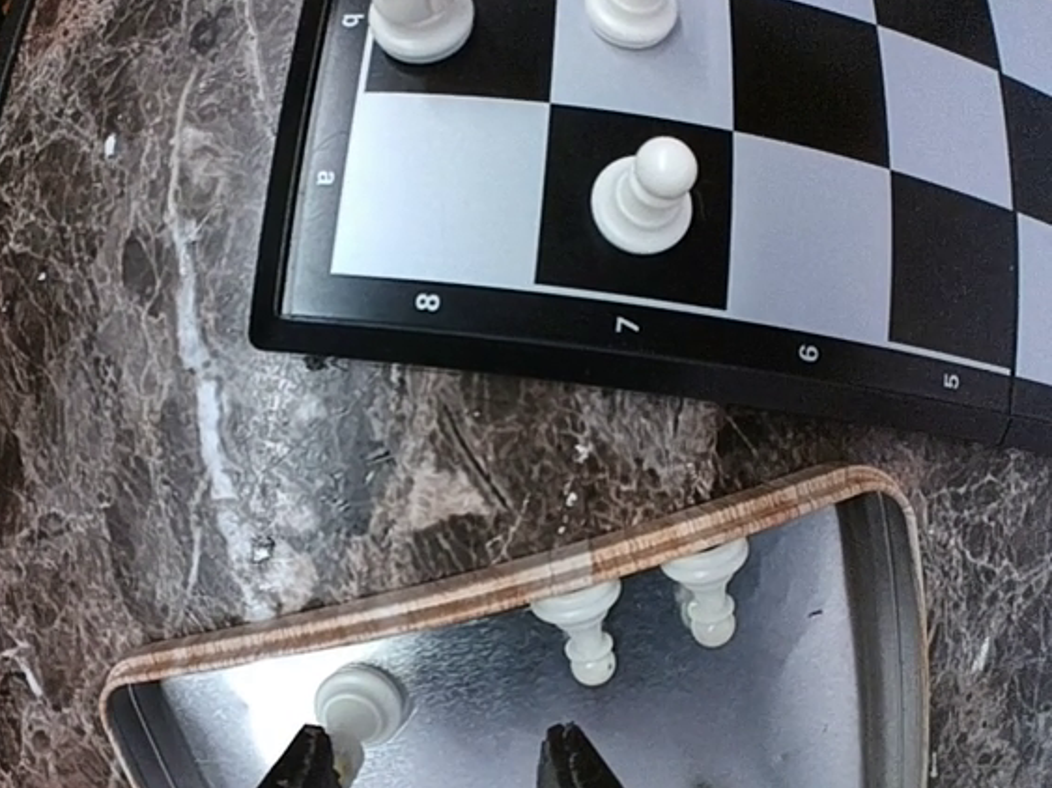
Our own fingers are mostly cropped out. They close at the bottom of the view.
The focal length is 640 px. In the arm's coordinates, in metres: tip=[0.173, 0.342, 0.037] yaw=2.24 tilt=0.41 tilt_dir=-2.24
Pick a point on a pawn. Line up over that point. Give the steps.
Pawn: pixel (651, 185)
Spot straight below the gripper: (452, 691)
Offset right in the picture ~ 0.029 m
Offset up in the picture ~ 0.084 m
Picture right, in the arm's axes = (cos(yaw), sin(yaw)) = (cos(2.24), sin(2.24)) = (-0.620, 0.784)
Picture up, in the arm's axes = (-sin(yaw), cos(yaw)) = (-0.784, -0.620)
Move = offset right * picture right + offset up * picture up = 0.029 * (-0.620, 0.784) + 0.084 * (-0.784, -0.620) = (-0.084, -0.029) m
New position = tip + move = (0.173, 0.342) + (-0.084, -0.029) = (0.089, 0.313) m
Length of the move = sqrt((-0.084)**2 + (-0.029)**2) = 0.089 m
Lined up already (within 0.02 m)? 0.089 >= 0.02, so no
